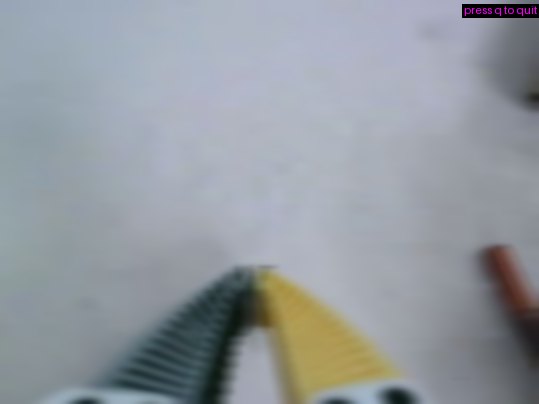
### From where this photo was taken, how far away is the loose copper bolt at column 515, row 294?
15.4cm

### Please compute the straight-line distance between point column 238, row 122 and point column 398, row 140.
7.4cm

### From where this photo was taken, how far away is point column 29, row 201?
16.2cm

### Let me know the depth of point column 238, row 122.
17.5cm

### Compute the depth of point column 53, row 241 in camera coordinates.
15.7cm

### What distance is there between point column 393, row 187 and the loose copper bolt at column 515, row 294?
6.5cm

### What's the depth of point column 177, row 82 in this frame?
18.0cm

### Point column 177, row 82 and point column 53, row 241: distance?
8.9cm

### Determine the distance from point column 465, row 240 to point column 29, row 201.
18.7cm

